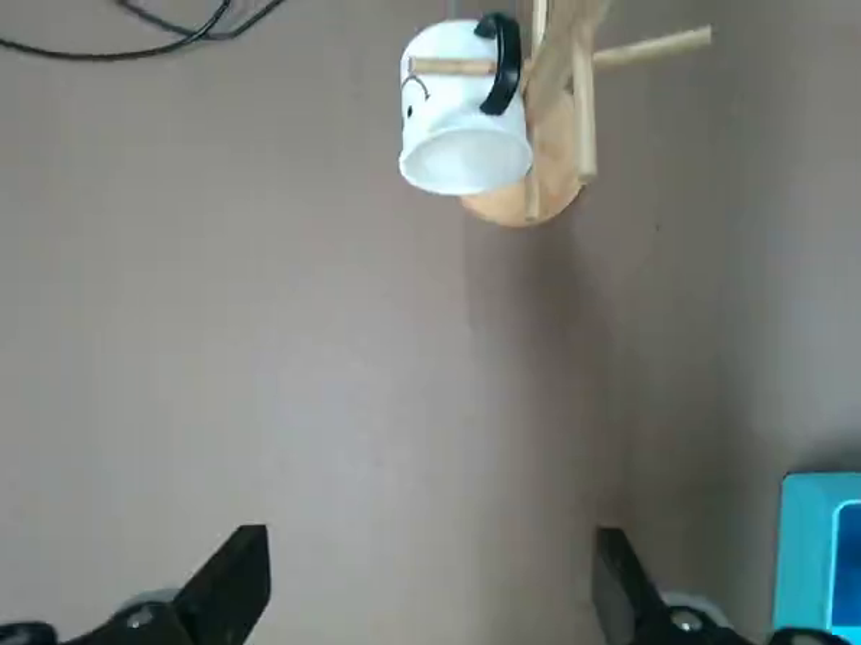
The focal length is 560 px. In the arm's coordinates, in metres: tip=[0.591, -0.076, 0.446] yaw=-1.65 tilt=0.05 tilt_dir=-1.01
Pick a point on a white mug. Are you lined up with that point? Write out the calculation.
White mug: at (464, 133)
Spot straight below the gripper: (447, 361)
Offset right in the picture ~ 0.015 m
Offset up in the picture ~ 0.175 m
Picture right, in the arm's axes = (cos(yaw), sin(yaw)) = (cos(-1.65), sin(-1.65)) = (-0.079, -0.997)
Picture up, in the arm's axes = (-sin(yaw), cos(yaw)) = (0.997, -0.079)
Move = offset right * picture right + offset up * picture up = 0.015 * (-0.079, -0.997) + 0.175 * (0.997, -0.079) = (0.173, -0.029) m
Target = tip + move = (0.591, -0.076) + (0.173, -0.029) = (0.764, -0.105) m
Length of the move = sqrt(0.173**2 + (-0.029)**2) = 0.175 m
Lined up (within 0.02 m)? 0.175 >= 0.02, so no
